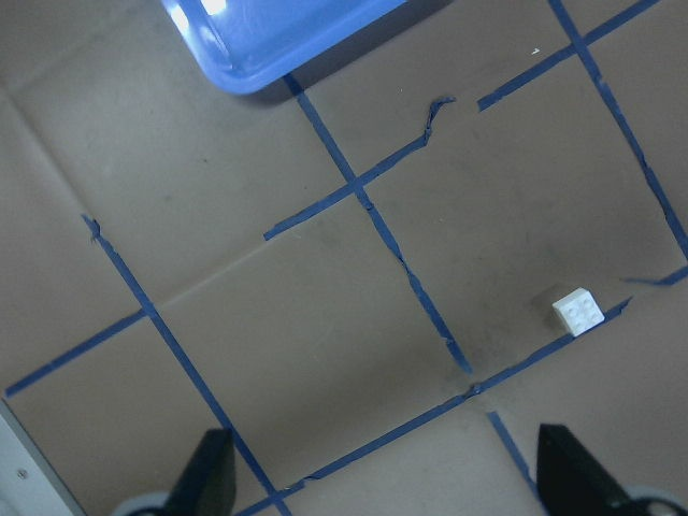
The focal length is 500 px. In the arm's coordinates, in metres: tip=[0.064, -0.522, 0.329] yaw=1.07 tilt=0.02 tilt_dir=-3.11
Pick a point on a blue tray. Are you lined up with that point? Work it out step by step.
Blue tray: at (244, 43)
Where the gripper would land: (363, 286)
Gap right in the picture ≈ -0.106 m
Gap up in the picture ≈ 0.229 m
Picture right, in the arm's axes = (cos(yaw), sin(yaw)) = (cos(1.07), sin(1.07)) = (0.480, 0.877)
Picture up, in the arm's axes = (-sin(yaw), cos(yaw)) = (-0.877, 0.480)
Move = gap right × picture right + gap up × picture up = -0.106 × (0.480, 0.877) + 0.229 × (-0.877, 0.480) = (-0.252, 0.017) m
Target = tip + move = (0.064, -0.522) + (-0.252, 0.017) = (-0.188, -0.505) m
Length of the move = √((-0.252)² + 0.017²) = 0.253 m
Lined up (within 0.02 m)? 0.253 ≥ 0.02, so no
